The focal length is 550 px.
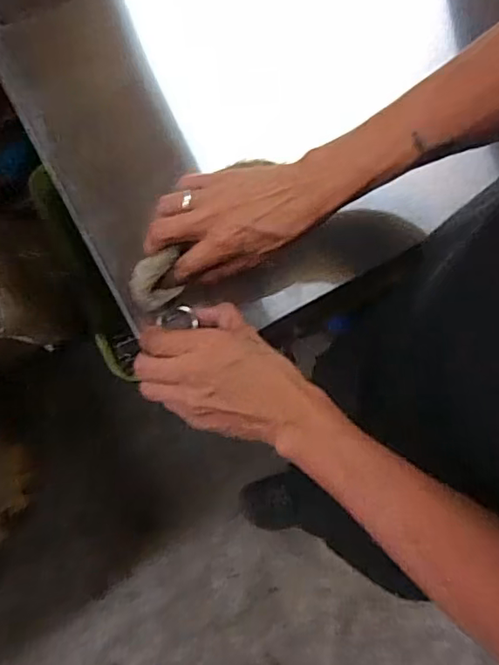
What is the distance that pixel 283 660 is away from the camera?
126.2cm

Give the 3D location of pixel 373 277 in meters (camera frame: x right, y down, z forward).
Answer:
(0.121, -0.059, 0.542)

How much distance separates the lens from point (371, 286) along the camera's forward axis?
53.8cm

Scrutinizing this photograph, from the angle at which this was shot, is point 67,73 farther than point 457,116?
Yes

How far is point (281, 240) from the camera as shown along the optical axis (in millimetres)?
457

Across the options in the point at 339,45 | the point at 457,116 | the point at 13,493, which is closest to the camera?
the point at 457,116

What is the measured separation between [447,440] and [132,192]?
13.73 inches

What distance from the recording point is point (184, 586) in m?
1.292

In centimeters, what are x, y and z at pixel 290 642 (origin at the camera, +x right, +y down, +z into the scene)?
(8.9, 66.3, 127.3)

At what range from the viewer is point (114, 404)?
1261 millimetres

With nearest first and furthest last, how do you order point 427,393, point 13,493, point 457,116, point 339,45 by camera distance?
point 457,116 < point 427,393 < point 339,45 < point 13,493

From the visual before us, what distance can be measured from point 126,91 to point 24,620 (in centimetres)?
115.2

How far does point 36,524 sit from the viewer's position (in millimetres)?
1225

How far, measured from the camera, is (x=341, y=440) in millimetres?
399

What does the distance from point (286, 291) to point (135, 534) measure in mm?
956

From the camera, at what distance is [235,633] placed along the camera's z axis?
1275 millimetres

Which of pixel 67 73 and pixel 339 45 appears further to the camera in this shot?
pixel 339 45

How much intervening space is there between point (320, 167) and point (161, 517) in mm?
1071

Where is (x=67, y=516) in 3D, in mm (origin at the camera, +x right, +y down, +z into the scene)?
(-404, 394, 1254)

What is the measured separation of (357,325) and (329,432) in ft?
0.499

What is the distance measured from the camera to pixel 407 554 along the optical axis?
14.30 inches

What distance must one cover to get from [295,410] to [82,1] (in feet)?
1.286
